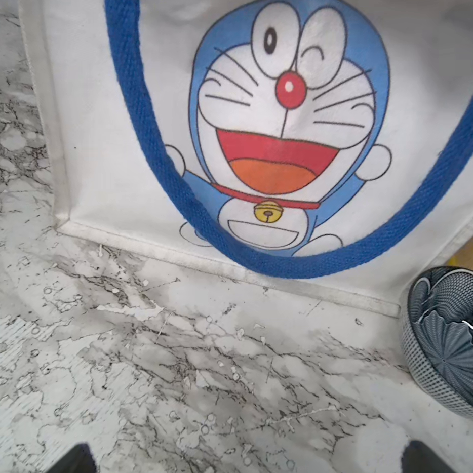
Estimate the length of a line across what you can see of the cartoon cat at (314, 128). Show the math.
Real span ≈ 12.1 cm
Edges: (190, 90), (390, 152)
Apparent span = sqrt((390 - 190)^2 + (152 - 90)^2) = 209 px
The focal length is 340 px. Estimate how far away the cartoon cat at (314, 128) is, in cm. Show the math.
Depth = focal length * real span / apparent span = 340 * 12.1 / 209 = 19.7 cm
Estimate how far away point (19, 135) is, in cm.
34.1
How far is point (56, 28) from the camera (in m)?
0.185
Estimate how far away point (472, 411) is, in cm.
21.3
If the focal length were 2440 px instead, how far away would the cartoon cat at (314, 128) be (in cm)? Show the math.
Depth = focal length * real span / apparent span = 2440 * 12.1 / 209 = 141.3 cm
